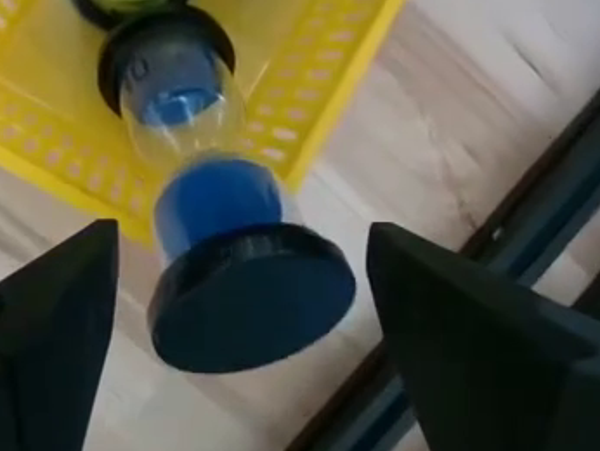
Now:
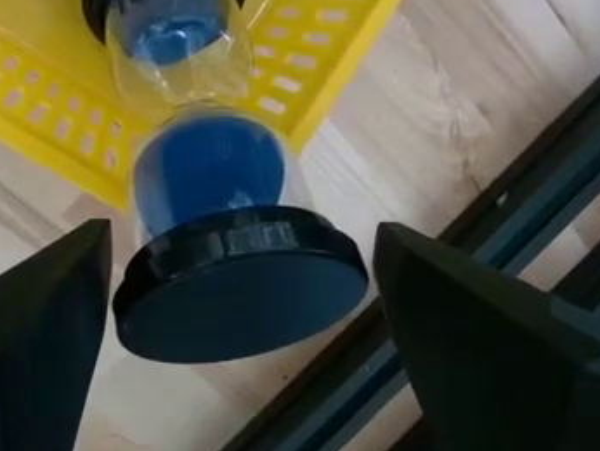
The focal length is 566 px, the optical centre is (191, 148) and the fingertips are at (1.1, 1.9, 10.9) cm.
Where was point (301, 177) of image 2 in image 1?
[297, 208]
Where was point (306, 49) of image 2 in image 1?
[298, 104]
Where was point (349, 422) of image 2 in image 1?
out of view
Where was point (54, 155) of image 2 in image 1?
[88, 200]
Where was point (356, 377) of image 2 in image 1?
[371, 410]
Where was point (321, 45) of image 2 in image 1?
[310, 100]
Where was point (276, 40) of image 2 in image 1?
[274, 98]
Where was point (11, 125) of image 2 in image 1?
[52, 177]
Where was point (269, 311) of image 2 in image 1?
[268, 313]
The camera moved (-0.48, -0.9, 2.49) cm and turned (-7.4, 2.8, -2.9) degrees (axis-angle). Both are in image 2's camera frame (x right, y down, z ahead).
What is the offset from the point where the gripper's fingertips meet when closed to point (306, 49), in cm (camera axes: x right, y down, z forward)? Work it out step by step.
In image 1: (298, 104)
Lens distortion: small
Without the rotation = (298, 104) rotated by (7.4, -2.8, 2.9) degrees = (275, 35)
Parallax in x = 275 − 306 = -31 px
Pixels from centre = 275 − 191 = 84 px
Depth = (focal length × move right − pixels from centre × move ahead) ÷ parallax = (566 × (-0.48) − 84 × 2.49) ÷ (-31) = (-271.68 − 209.16) ÷ (-31) = -480.84 ÷ (-31) = 15.5 cm
Right of the camera = (x − centre x) × depth ÷ focal length = (306 − 191) × 15.5 ÷ 566 = 3.1 cm
Down from the camera = (y − centre y) × depth ÷ focal length = (49 − 148) × 15.5 ÷ 566 = -2.7 cm
Offset = (right, down, depth) − fingertips = (3.1, -2.7, 15.5) − (1.1, 1.9, 10.9) = (2.0, -4.6, 4.6) cm
Is that point where the fingertips would close? no
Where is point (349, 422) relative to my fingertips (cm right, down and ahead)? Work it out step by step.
In image 1: out of view, so can't triangulate
Depth ≈ 20.0 cm
Right of the camera = (x − centre x) × depth ÷ focal length = (349 − 191) × 20.0 ÷ 566 = 5.6 cm
Down from the camera = (y − centre y) × depth ÷ focal length = (422 − 148) × 20.0 ÷ 566 = 9.7 cm
Offset = (right, down, depth) − fingertips = (5.6, 9.7, 20.0) − (1.1, 1.9, 10.9) = (4.5, 7.8, 9.1) cm
Is that point where the fingertips would close? no
